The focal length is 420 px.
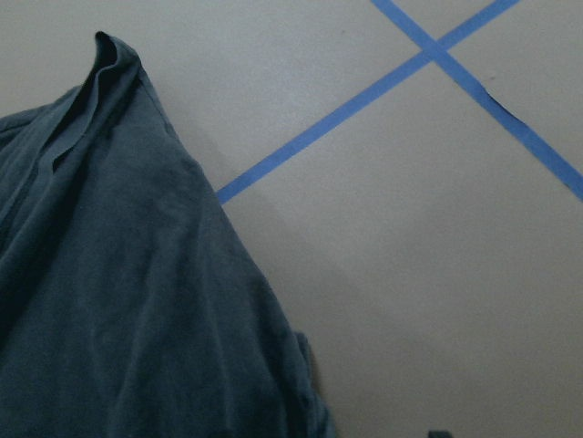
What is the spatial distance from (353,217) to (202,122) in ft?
0.404

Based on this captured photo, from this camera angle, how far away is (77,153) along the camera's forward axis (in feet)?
0.871

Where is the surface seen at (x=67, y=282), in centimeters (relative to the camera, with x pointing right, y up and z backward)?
(-13.3, -3.8, -24.9)

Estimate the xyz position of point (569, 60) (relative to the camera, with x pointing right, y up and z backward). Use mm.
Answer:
(159, 90, -240)

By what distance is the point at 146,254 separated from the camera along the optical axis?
238mm

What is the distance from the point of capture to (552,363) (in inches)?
7.60

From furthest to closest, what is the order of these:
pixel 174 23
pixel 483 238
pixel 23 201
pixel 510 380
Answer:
pixel 174 23
pixel 23 201
pixel 483 238
pixel 510 380

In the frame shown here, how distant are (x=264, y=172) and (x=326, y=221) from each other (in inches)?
2.01

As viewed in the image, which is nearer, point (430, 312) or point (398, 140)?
point (430, 312)

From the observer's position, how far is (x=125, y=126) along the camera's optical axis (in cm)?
27.4

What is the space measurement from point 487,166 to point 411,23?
111mm

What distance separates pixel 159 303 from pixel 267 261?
62mm

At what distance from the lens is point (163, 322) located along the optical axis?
22.0cm

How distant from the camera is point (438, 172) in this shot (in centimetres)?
23.5

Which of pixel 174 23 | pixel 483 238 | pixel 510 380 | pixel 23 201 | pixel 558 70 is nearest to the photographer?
pixel 510 380

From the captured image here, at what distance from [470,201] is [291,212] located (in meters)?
0.099

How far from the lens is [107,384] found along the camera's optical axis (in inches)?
8.70

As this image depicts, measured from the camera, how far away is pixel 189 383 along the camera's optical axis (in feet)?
0.685

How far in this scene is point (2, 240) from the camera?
0.872 ft

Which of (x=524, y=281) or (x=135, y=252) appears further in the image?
(x=135, y=252)

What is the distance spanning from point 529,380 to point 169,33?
1.052ft

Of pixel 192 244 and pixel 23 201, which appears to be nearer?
pixel 192 244

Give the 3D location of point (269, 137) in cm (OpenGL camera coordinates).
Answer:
(-1.5, 5.1, -26.8)
